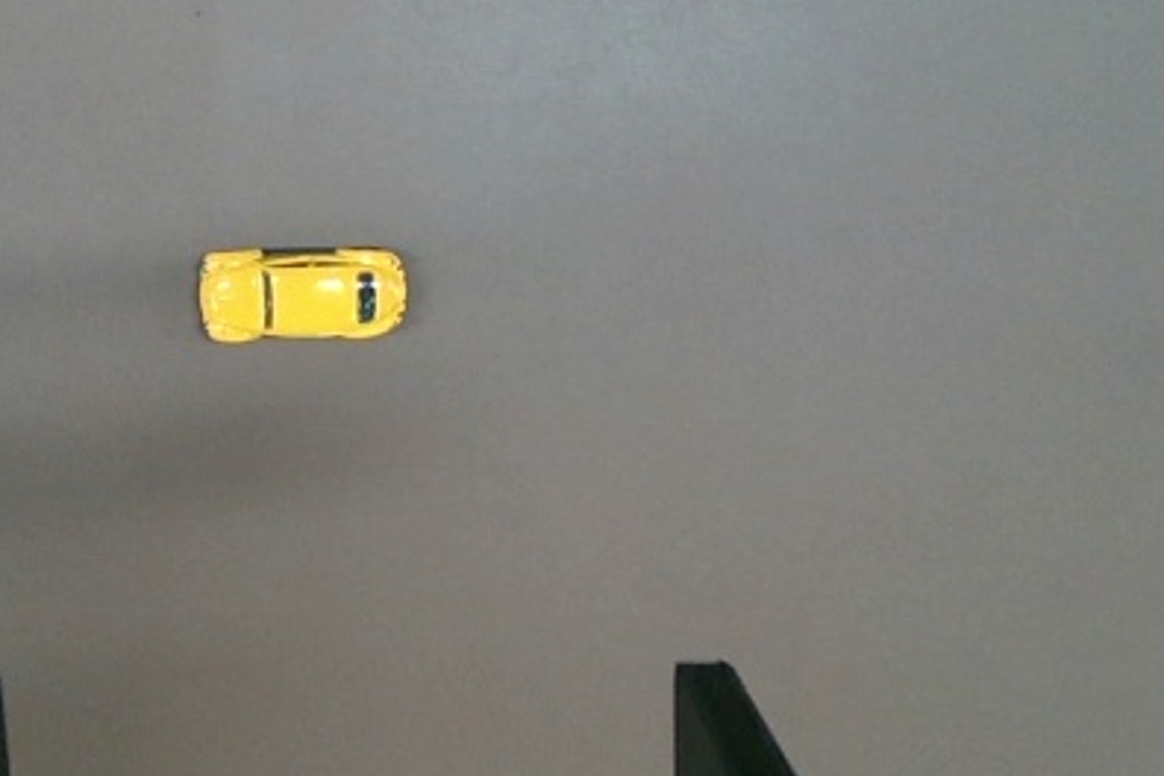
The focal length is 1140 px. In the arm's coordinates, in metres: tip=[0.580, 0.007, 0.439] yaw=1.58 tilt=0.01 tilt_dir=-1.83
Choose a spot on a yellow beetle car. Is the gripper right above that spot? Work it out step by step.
Yellow beetle car: at (330, 292)
Where the gripper would land: (398, 296)
Error right in the image ≈ -0.033 m
Error up in the image ≈ 0.004 m
Image right, in the arm's axes = (cos(yaw), sin(yaw)) = (cos(1.58), sin(1.58)) = (-0.009, 1.000)
Image up, in the arm's axes = (-sin(yaw), cos(yaw)) = (-1.000, -0.009)
Move = error right × image right + error up × image up = -0.033 × (-0.009, 1.000) + 0.004 × (-1.000, -0.009) = (-0.004, -0.033) m
Goal = tip + move = (0.580, 0.007) + (-0.004, -0.033) = (0.576, -0.026) m
Length of the move = √((-0.004)² + (-0.033)²) = 0.033 m
Lined up (within 0.02 m)? 0.033 ≥ 0.02, so no
